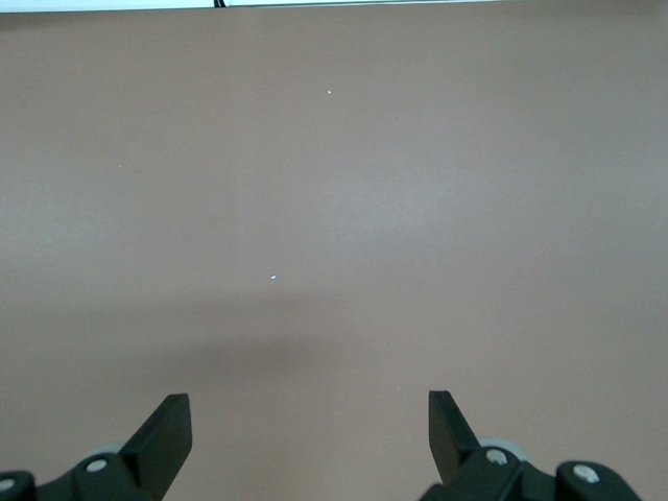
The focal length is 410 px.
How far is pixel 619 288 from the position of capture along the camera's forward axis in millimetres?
644

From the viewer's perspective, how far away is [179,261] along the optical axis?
24.64 inches

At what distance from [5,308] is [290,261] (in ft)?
1.467

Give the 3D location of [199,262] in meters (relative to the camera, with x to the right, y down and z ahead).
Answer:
(-0.212, 0.016, 0.627)

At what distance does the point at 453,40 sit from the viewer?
0.627m

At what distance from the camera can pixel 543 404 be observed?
2.122ft

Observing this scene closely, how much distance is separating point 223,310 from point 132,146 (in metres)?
0.290

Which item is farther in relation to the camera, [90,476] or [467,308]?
[467,308]

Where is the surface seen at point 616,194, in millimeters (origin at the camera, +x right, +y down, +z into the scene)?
(447, -92, 639)

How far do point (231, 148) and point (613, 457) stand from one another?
78.8 cm

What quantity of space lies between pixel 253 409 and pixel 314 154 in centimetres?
41.1

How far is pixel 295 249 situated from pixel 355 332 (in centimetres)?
16.0

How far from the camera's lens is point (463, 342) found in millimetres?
641

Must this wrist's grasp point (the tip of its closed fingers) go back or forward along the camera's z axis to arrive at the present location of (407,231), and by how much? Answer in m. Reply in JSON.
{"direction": "forward", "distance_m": 0.470}

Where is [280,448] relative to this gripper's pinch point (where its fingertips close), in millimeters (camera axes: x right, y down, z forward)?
(-79, 252, 475)

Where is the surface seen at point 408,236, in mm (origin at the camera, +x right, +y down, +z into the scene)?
(113, -25, 634)

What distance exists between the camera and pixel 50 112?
24.19 inches

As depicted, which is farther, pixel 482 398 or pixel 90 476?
pixel 482 398

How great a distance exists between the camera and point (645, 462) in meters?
0.653

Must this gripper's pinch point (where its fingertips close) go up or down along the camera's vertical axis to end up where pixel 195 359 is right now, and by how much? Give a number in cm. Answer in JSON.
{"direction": "down", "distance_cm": 10.9}

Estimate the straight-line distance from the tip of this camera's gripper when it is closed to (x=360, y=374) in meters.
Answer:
0.495

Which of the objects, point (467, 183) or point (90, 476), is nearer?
point (90, 476)

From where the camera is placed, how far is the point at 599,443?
25.62 inches

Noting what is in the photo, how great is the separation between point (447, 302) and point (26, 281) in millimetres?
656

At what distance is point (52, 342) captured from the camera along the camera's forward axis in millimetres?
624
